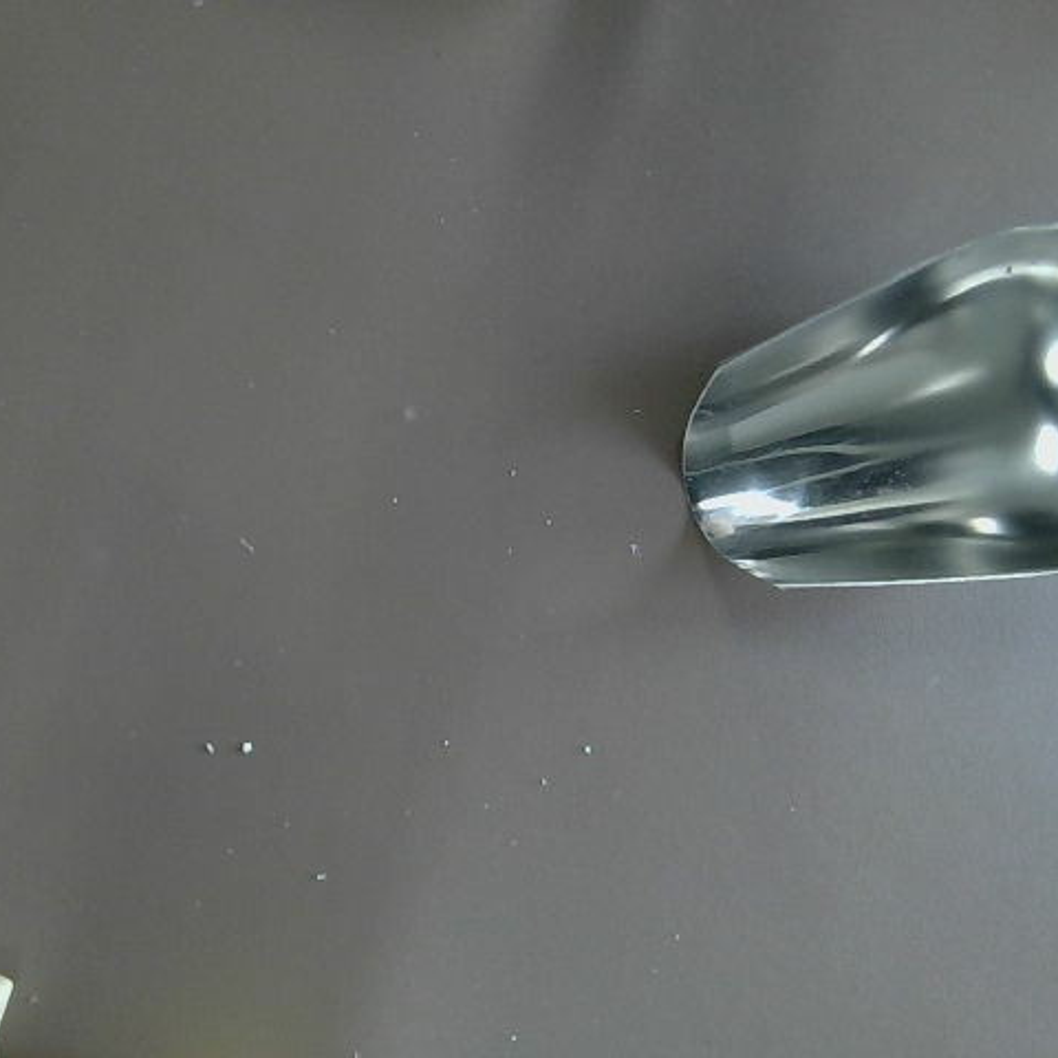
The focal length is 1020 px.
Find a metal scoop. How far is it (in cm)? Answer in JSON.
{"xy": [944, 417], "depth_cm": 29.3}
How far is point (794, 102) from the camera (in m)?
0.33
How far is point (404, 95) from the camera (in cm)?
32.4
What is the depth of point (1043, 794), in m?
0.31
